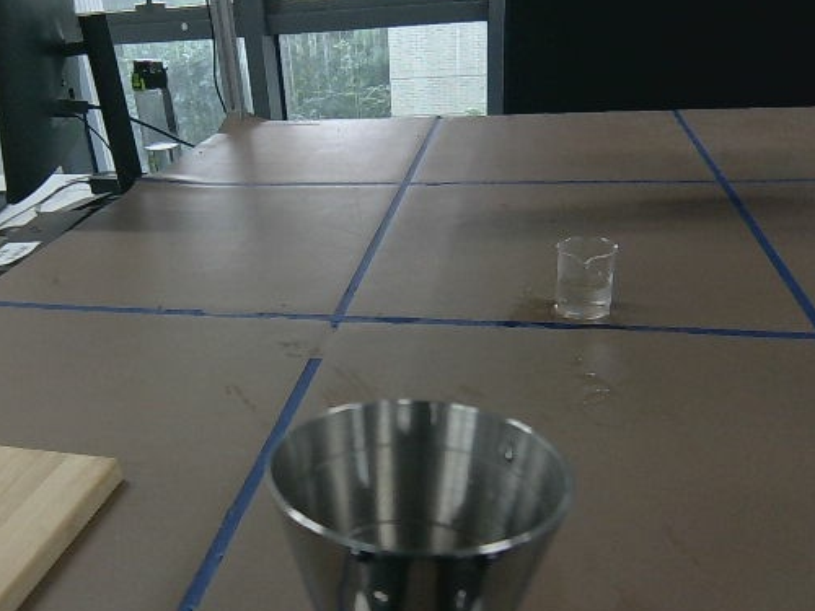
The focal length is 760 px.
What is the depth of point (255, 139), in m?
1.32
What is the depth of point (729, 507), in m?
0.43
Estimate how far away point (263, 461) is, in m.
0.51
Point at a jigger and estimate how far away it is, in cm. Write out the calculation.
Position in the image: (411, 566)
Edges: (295, 556), (540, 556)
Span in the image = 540 - 295 = 245 px
Real span ≈ 6.5 cm
Depth = focal length * real span / span in the image = 760 * 6.5 / 245 = 20.2 cm
